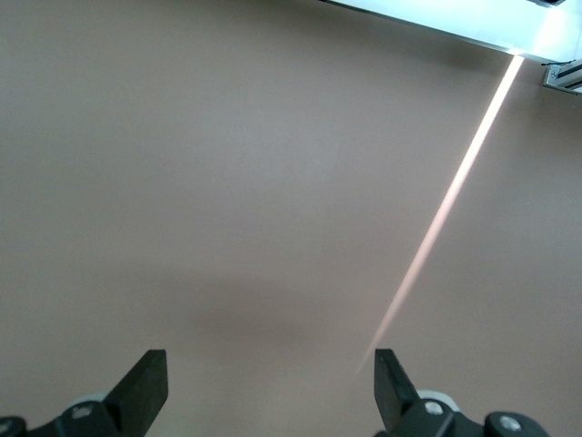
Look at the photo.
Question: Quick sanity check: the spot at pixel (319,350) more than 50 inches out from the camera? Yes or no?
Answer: no

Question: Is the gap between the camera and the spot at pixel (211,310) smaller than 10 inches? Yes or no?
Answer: no

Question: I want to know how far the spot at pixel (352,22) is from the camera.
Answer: 26.2 inches

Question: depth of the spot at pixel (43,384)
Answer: 26.5 inches

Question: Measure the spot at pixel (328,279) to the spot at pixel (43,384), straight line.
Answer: 23.1 inches

